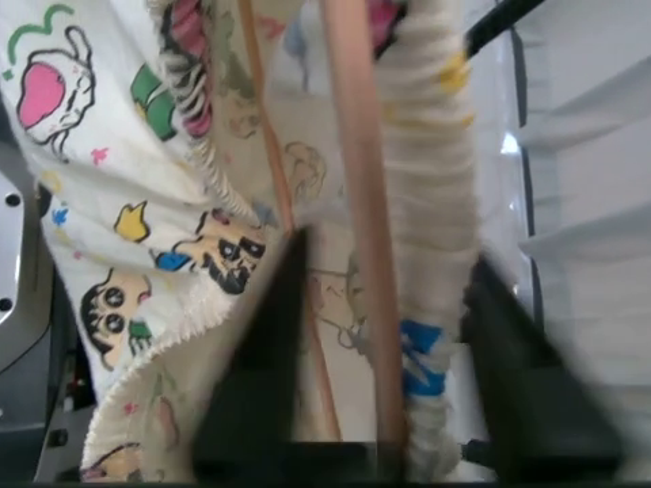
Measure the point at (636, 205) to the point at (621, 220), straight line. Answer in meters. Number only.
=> 0.05
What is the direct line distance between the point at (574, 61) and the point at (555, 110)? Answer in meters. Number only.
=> 0.17
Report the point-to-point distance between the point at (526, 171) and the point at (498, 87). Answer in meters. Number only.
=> 0.33
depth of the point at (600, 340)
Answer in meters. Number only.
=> 1.28
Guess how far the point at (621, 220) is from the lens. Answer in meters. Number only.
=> 1.21
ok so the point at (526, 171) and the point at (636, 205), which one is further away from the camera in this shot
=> point at (526, 171)
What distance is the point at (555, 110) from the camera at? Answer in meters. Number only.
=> 1.44
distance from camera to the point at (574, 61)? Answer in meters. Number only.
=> 1.42
